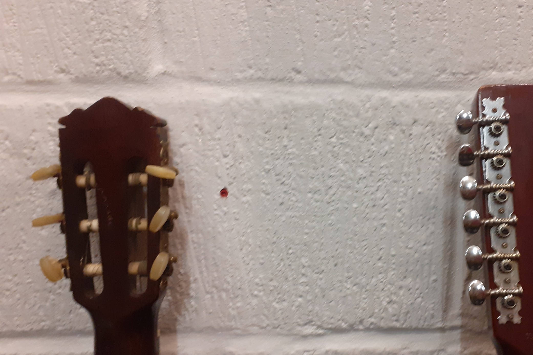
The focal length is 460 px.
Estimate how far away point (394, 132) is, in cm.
40.4
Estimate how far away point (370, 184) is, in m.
0.407
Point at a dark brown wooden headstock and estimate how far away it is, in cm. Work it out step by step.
Position in the image: (118, 203)
Edge pixels: (110, 98), (116, 318)
Span in the image = √((116 - 110)² + (318 - 98)²) = 220 px
Real span ≈ 16.9 cm
Distance from the camera = focal length · real span / span in the image = 460 · 16.9 / 220 = 35.3 cm
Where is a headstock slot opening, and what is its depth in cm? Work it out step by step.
Position in the image: (138, 235)
Edge pixels: (137, 157), (139, 294)
Span in the image = √((139 - 137)² + (294 - 157)²) = 137 px
Real span ≈ 10.9 cm
Distance from the camera = focal length · real span / span in the image = 460 · 10.9 / 137 = 36.6 cm
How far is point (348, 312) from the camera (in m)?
0.416
